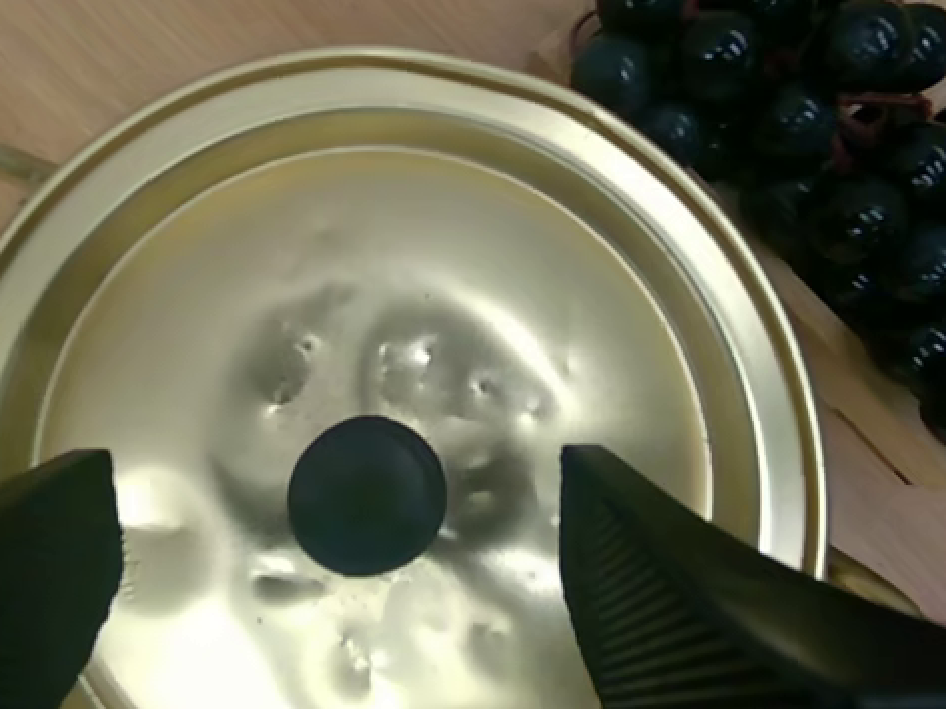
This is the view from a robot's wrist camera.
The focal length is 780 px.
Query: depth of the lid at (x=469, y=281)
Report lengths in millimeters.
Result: Its depth is about 151 mm.
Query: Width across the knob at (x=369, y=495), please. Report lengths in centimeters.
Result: Probably around 3 cm.
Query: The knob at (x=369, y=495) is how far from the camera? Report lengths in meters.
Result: 0.14 m from the camera.
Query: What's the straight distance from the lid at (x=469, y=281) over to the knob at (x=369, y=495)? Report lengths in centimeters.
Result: roughly 4 cm
